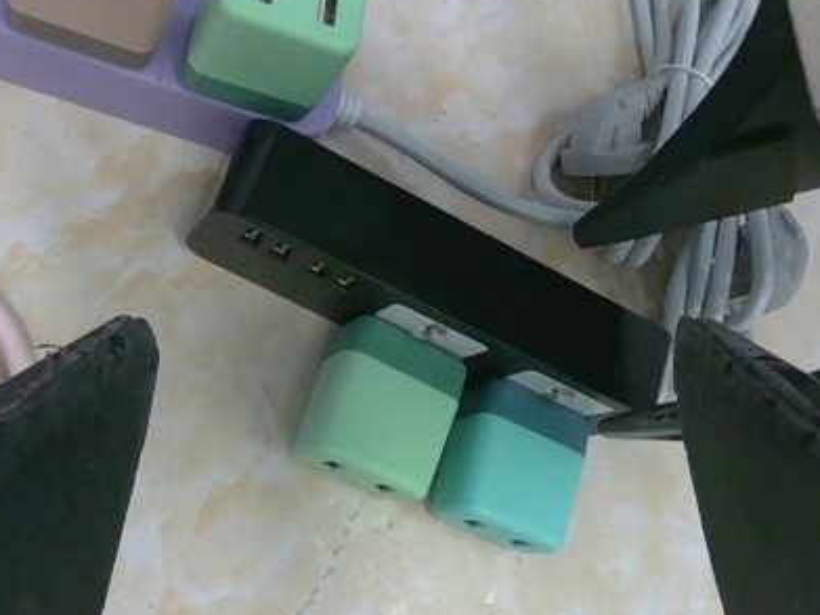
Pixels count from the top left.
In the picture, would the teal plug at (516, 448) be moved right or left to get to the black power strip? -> Left.
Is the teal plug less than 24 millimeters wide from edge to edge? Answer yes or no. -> No.
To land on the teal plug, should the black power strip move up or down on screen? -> Down.
